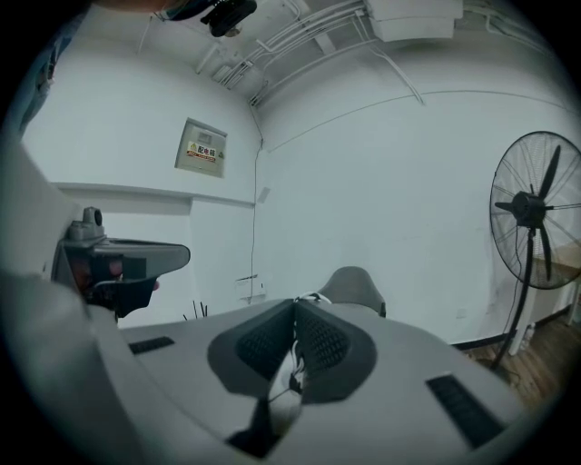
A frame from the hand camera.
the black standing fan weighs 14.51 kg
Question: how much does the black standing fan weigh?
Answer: the black standing fan weighs 14.51 kg.

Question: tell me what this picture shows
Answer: it's a fisheye view of a white-walled room with dark gripper jaws in front, a grey chair behind them, a big black fan to the right and another gripper-like device on the left.

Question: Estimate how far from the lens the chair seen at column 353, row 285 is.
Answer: 0.87m

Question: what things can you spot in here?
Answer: fan, grey chair, wall panel, ceiling pipes, grippers

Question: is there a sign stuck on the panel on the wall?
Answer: yes, the wall panel has a sign on it.

